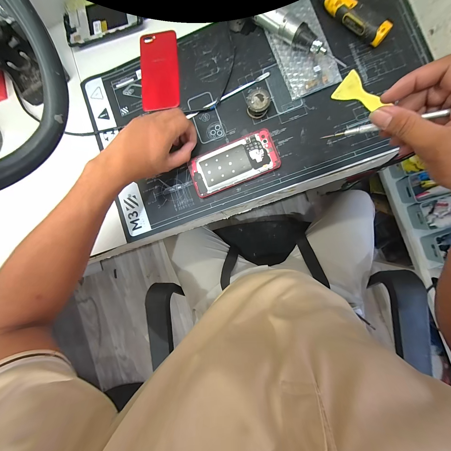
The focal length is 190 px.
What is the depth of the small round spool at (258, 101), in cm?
33.4
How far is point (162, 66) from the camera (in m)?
0.366
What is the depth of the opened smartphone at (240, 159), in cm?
34.5
